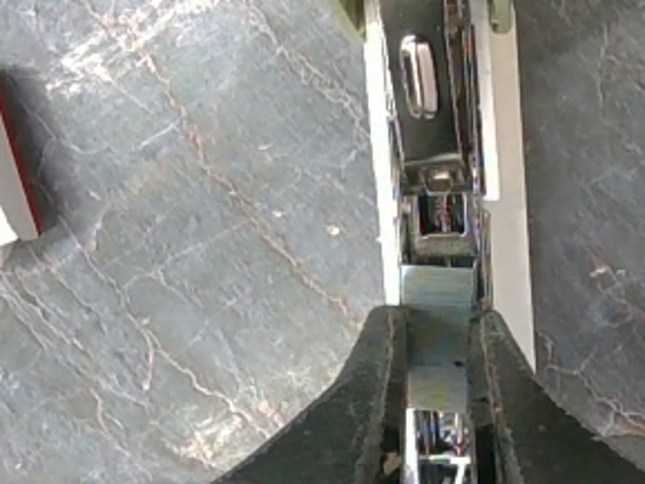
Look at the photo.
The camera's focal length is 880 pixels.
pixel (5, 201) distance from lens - 19.1 cm.
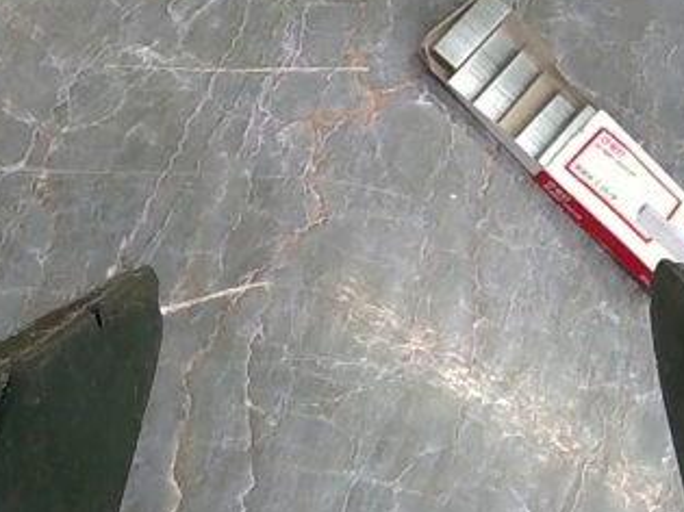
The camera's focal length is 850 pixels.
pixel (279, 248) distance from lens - 29.3 cm.
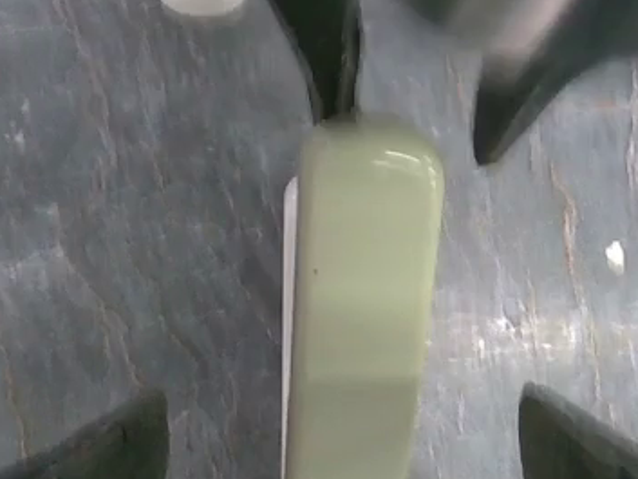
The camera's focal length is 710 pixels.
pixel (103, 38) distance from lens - 24.0 cm.
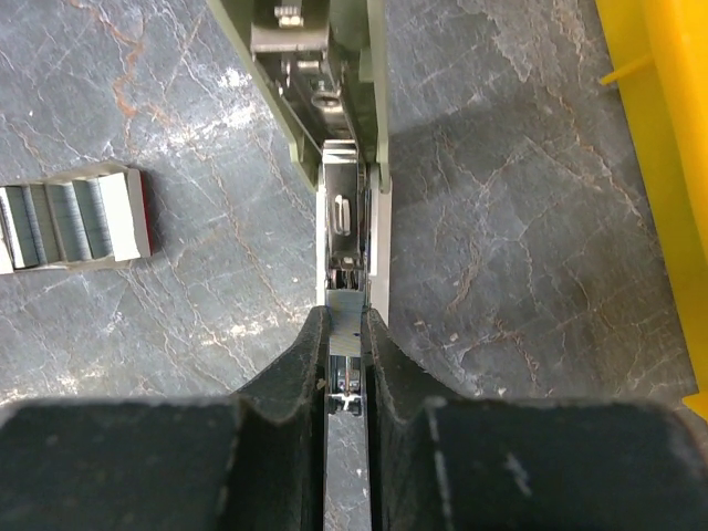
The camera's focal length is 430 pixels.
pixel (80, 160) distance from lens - 19.1 cm.
